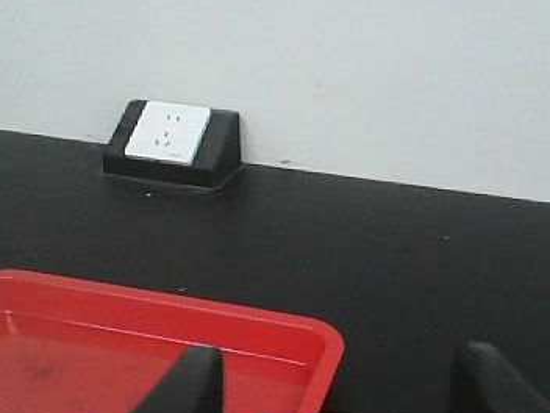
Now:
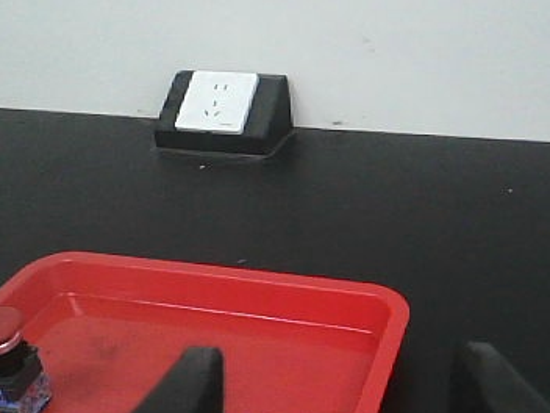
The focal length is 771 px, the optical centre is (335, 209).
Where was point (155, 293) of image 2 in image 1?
[94, 315]
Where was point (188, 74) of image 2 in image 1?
[141, 103]
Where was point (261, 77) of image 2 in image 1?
[214, 112]
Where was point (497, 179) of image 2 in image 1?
[435, 226]
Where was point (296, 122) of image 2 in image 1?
[244, 158]
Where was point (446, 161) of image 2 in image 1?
[387, 206]
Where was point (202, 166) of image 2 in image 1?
[149, 194]
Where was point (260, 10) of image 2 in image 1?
[217, 47]
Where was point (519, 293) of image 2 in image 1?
[450, 335]
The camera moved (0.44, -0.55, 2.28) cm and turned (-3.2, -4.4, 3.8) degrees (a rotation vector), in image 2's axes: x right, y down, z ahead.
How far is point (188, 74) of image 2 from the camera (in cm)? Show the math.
Match in image 1: (141, 103)
Lens distortion: small
With the camera's turn undone = (141, 103) rotated by (3.2, 4.4, -3.8) degrees = (194, 72)
Parallax in x = 194 − 188 = 6 px, too small to triangulate
Depth ≈ 96.4 cm
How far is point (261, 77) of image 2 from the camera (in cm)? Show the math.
Match in image 1: (214, 112)
Lens distortion: small
With the camera's turn undone = (214, 112) rotated by (3.2, 4.4, -3.8) degrees = (266, 75)
Parallax in x = 266 − 261 = 5 px, too small to triangulate
Depth ≈ 93.5 cm
